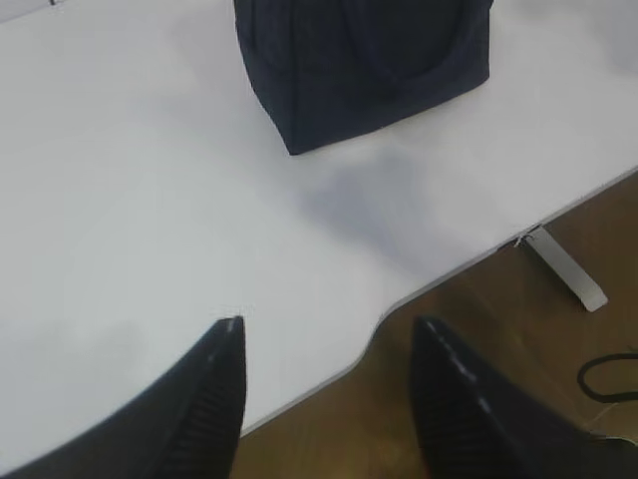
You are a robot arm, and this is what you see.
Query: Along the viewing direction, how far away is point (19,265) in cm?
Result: Roughly 41.2 cm
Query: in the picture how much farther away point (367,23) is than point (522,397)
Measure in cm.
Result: Roughly 27.1 cm
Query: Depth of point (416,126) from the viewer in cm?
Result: Roughly 46.8 cm
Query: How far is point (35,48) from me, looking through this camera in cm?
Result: Roughly 56.2 cm
